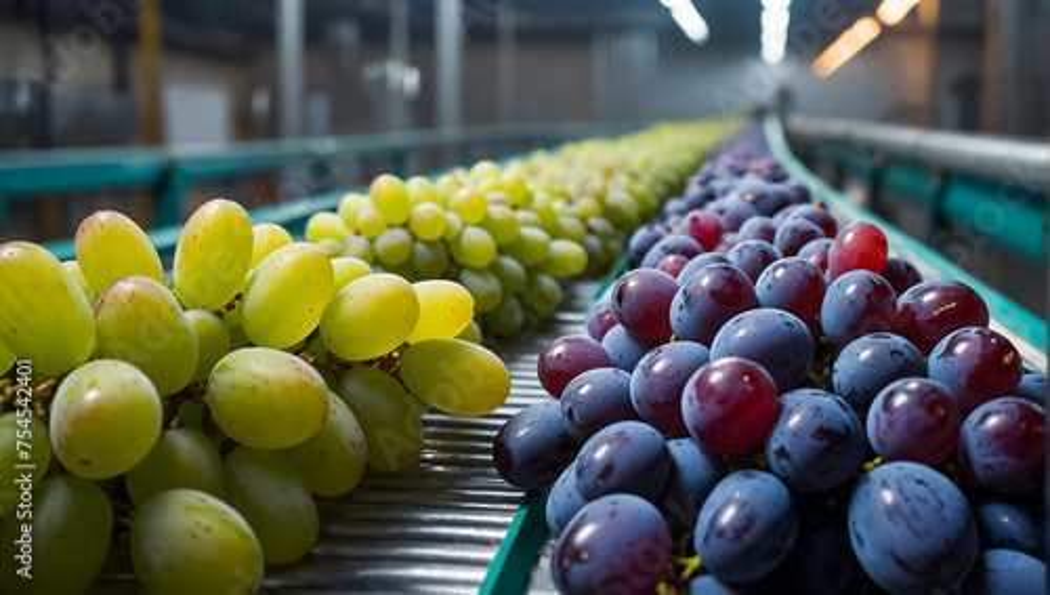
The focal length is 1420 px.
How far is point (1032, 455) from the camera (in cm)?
26.6
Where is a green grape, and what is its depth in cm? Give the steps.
Pixel: (267, 398)
Edges: (208, 383), (326, 413)
Apparent span = √((326 - 208)² + (413 - 383)²) = 122 px
Actual span ≈ 2.5 cm
Depth = focal length · actual span / apparent span = 1420 · 2.5 / 122 = 29.1 cm
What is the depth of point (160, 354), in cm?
29.3
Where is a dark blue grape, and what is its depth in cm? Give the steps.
Pixel: (746, 526)
Edges: (719, 579), (771, 476)
Apparent span = √((771 - 719)² + (579 - 476)²) = 115 px
Actual span ≈ 2.2 cm
Depth = focal length · actual span / apparent span = 1420 · 2.2 / 115 = 27.2 cm
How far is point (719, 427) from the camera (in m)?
0.28
